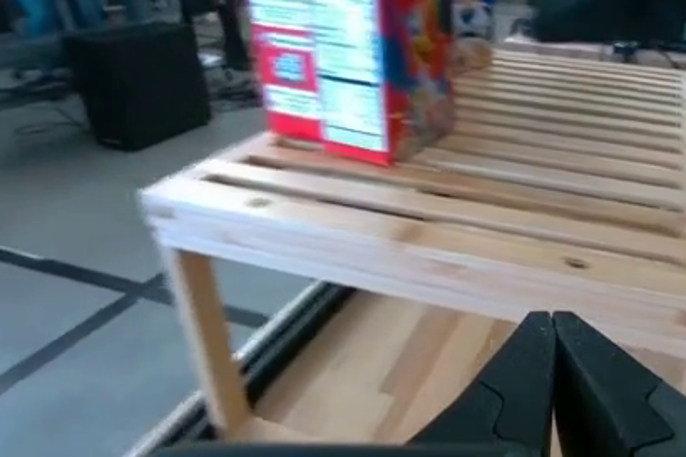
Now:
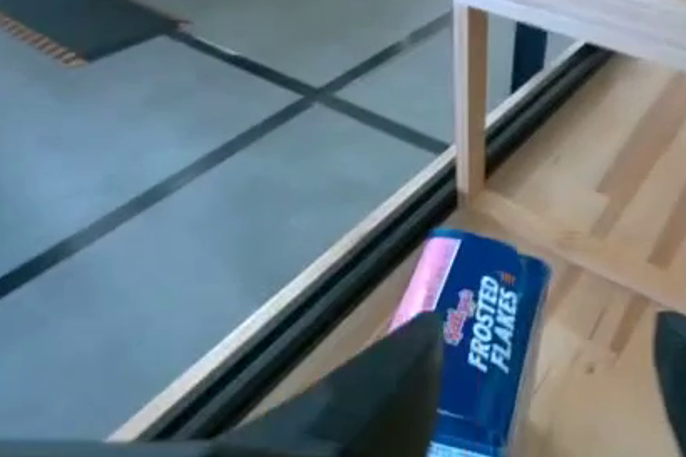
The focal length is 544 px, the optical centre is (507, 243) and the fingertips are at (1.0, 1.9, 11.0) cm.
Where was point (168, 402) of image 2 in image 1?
out of view
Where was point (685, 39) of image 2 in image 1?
[381, 267]
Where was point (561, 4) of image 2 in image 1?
[262, 242]
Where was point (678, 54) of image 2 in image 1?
[381, 280]
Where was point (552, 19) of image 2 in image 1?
[261, 256]
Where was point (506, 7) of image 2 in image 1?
[216, 247]
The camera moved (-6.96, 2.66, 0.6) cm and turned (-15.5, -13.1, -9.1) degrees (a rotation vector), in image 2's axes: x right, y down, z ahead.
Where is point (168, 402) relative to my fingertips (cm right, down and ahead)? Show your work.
Match in image 1: out of view, so can't triangulate
Depth by eye ≈ 24.9 cm
Right of the camera ≈ -15.7 cm
Down from the camera ≈ 7.4 cm
From the fingertips = (right, down, depth) − fingertips = (-15.7, 7.4, 24.9) − (1.0, 1.9, 11.0) = (-16.7, 5.5, 13.9) cm
Between the fingers? no
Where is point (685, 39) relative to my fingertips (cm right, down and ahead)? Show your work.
Match in image 1: (381, 267)
Lens distortion: small
Without the rotation = (381, 267) rotated by (15.5, 13.1, 9.1) degrees = (516, 108)
Shift in x = 516 − 685 = -169 px
Pixels from centre = 516 − 507 = 9 px
Depth = (focal length × move right − pixels from centre × move ahead) / shift = (544 × (-6.96) − 9 × 0.6) / (-169) = (-3786.24 − 5.4) / (-169) = -3791.64 / (-169) = 22.4 cm
Right of the camera = (x − centre x) × depth / focal length = (685 − 507) × 22.4 / 544 = 7.3 cm
Down from the camera = (y − centre y) × depth / focal length = (39 − 243) × 22.4 / 544 = -8.4 cm
From the fingertips = (right, down, depth) − fingertips = (7.3, -8.4, 22.4) − (1.0, 1.9, 11.0) = (6.3, -10.3, 11.4) cm
Between the fingers? no
